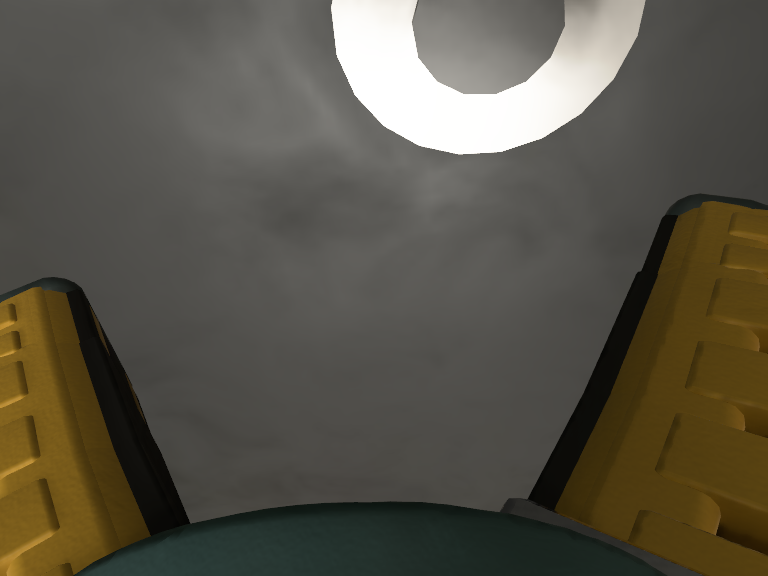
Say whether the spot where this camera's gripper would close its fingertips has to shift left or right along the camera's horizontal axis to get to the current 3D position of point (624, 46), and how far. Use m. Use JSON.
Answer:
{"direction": "right", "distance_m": 0.058}

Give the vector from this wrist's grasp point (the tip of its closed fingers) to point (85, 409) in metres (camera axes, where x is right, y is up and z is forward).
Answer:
(-0.038, -0.011, -0.033)

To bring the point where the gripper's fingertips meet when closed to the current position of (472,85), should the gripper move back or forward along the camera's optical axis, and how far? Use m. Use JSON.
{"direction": "forward", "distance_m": 0.034}

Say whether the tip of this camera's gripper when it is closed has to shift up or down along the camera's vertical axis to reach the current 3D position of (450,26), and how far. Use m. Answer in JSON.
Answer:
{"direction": "up", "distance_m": 0.063}

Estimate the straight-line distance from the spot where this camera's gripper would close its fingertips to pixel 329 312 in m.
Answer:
0.141

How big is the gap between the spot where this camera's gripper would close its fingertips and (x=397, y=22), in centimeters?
7.0

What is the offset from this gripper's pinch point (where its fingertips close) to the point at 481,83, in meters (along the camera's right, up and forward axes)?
(0.025, 0.054, 0.034)

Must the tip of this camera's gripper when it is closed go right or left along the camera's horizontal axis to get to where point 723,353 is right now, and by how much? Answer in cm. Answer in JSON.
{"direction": "right", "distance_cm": 4.1}

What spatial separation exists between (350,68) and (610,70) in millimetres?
62

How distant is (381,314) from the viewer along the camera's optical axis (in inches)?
10.22

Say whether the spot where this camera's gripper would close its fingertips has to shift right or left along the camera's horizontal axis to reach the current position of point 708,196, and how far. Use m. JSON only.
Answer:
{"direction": "right", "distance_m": 0.054}

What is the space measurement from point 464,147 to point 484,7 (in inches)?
1.45

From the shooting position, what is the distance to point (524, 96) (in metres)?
0.157

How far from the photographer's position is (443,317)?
0.262m

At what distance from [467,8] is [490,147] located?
0.125ft

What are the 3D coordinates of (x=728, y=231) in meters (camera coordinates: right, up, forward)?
(0.051, 0.008, 0.095)

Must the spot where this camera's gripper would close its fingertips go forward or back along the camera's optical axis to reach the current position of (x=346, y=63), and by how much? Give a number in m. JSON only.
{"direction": "forward", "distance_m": 0.032}

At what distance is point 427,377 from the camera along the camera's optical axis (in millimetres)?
290

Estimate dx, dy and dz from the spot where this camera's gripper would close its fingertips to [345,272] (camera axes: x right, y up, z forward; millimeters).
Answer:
(-13, 11, 124)

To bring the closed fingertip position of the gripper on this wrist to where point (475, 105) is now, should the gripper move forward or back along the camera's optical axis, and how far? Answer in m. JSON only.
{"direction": "forward", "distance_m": 0.040}
